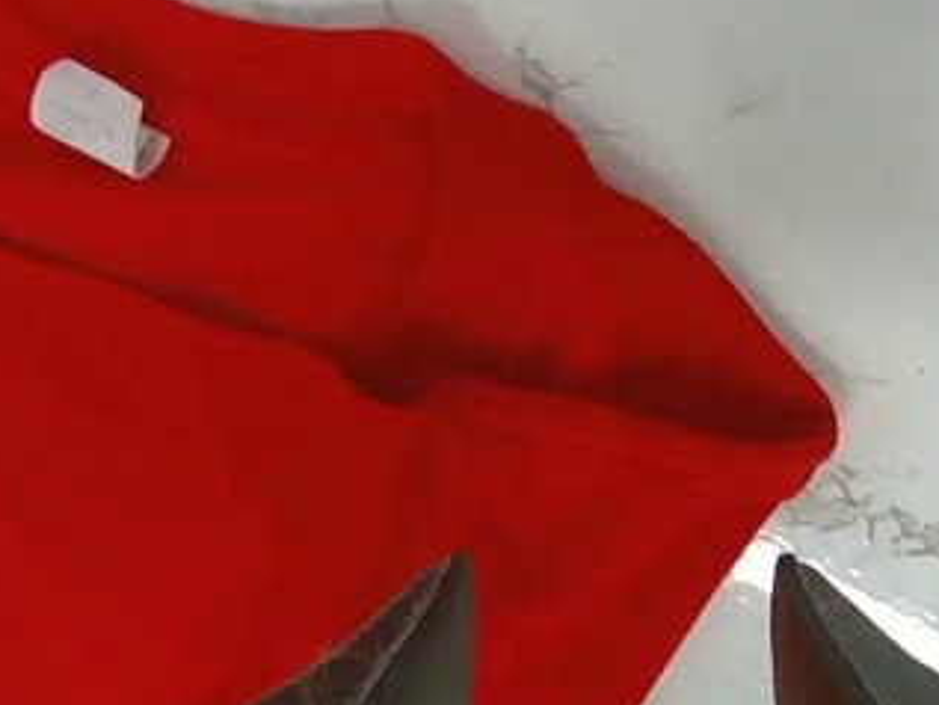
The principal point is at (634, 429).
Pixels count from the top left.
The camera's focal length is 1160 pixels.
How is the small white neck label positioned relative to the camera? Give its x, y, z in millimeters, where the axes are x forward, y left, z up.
(227, 108, 62)
